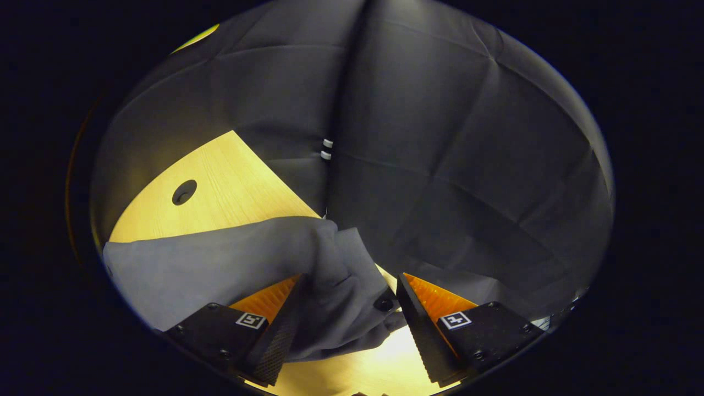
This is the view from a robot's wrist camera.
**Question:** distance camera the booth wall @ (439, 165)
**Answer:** 35.3 cm.

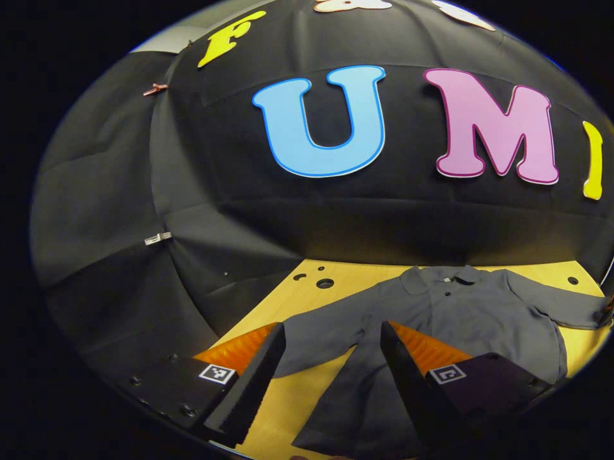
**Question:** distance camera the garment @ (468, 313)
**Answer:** 30.9 cm.

